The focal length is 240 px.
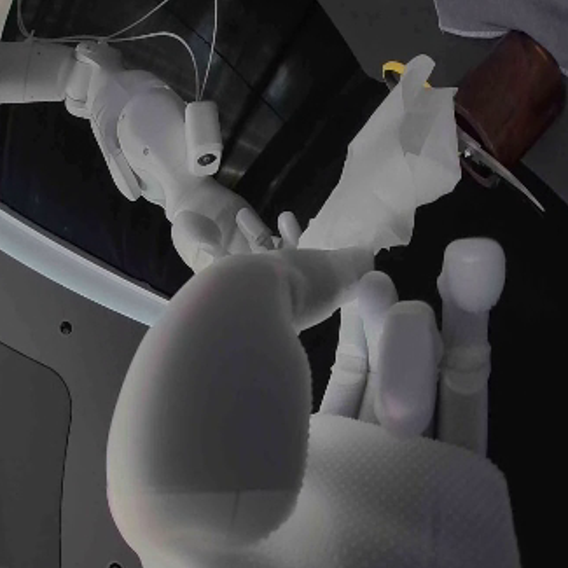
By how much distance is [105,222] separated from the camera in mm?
1109

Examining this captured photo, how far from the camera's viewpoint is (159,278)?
1.372m

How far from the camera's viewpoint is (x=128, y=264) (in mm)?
1275

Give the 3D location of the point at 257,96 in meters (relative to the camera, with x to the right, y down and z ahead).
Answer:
(-0.132, -0.697, 0.999)

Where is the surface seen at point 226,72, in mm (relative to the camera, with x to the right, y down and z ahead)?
(-269, -756, 912)

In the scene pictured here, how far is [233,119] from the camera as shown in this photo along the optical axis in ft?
3.395

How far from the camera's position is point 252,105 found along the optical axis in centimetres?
101.8

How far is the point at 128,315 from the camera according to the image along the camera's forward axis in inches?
47.24

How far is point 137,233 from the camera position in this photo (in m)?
1.183

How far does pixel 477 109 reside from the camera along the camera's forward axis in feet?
0.420

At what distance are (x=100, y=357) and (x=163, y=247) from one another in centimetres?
58.3

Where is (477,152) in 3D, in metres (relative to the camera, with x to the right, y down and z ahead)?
(0.155, -0.090, 0.145)

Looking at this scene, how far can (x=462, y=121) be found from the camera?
0.506 ft

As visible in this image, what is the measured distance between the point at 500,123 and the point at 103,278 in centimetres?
162.0
